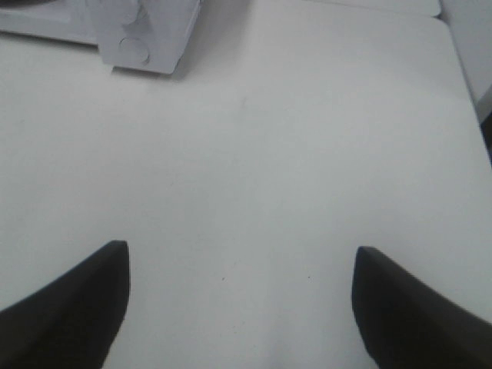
Query: Please report the distance between the lens and the microwave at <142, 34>. (Unit: inches) A rough figure will do. Just the number.
Result: 18
Query: Gripper needs to go left or right to reach the microwave?
Result: left
Query: What vertical correction in the tool frame aligns the tool tip with the microwave, in inches? A rough figure will do. Just the number. Use signs: + is down.
Result: -2
Query: Is the round button at <134, 50> on the gripper's right or left side?
Result: left
